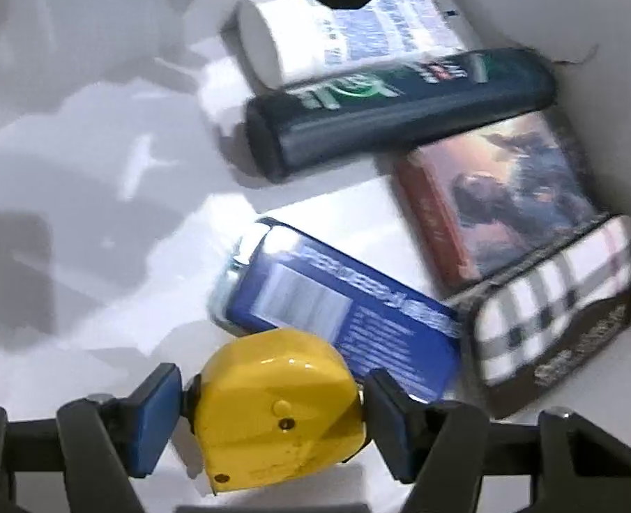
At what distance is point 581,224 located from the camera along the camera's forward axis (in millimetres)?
193

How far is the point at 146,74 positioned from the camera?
18.7 cm

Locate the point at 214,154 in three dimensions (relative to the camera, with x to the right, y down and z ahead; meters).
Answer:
(-0.037, -0.038, 0.189)

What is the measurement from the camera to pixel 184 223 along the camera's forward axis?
0.182 m

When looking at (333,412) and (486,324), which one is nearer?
(333,412)

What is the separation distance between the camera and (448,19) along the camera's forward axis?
0.223m

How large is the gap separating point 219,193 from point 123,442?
113mm

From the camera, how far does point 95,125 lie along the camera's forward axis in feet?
0.589

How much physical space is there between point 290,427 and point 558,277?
11.6 cm

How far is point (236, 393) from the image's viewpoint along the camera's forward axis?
0.116 metres

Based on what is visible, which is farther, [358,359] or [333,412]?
[358,359]

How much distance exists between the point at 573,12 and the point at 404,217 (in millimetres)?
111

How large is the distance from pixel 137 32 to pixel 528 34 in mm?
161

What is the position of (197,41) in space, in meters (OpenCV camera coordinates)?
(-0.047, -0.087, 0.194)

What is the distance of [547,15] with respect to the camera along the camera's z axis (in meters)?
0.186

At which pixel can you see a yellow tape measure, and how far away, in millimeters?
(277,412), 119 millimeters

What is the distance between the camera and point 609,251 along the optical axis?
0.185m
